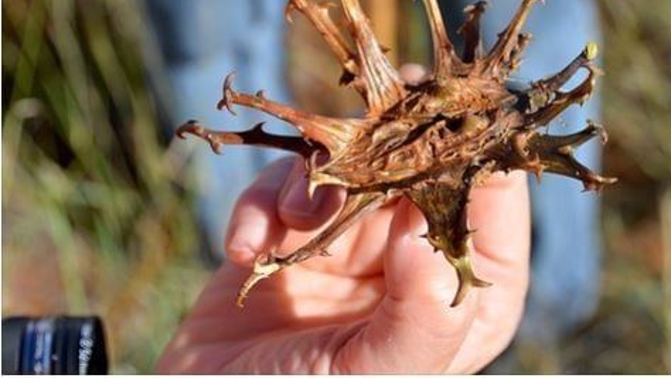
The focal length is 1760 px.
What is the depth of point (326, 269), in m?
0.54
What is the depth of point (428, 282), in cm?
44.1
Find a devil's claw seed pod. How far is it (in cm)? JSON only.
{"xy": [419, 122], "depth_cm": 45.6}
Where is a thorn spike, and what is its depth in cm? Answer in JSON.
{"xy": [363, 36], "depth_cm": 45.4}
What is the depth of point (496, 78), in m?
0.46
